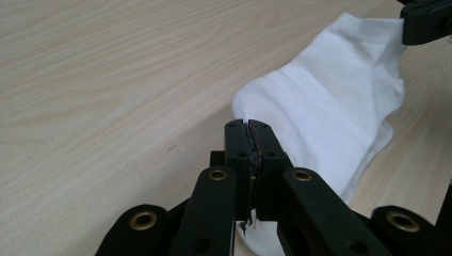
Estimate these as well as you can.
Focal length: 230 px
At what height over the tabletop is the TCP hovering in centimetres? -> The drop is 6.1 centimetres.
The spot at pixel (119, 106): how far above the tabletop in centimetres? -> Its height is 0.0 centimetres.
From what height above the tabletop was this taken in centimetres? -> The camera is at 15.7 centimetres.
